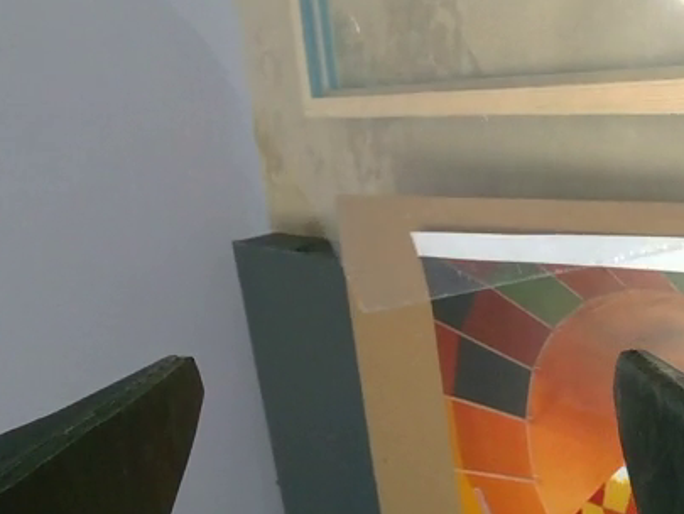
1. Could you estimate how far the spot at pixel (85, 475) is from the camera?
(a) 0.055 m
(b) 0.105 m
(b)
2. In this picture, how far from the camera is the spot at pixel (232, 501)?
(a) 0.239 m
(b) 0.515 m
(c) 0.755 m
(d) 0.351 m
(c)
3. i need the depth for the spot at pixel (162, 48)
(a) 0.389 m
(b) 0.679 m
(b)
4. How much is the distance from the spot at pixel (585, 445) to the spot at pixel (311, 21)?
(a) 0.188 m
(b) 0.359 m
(b)
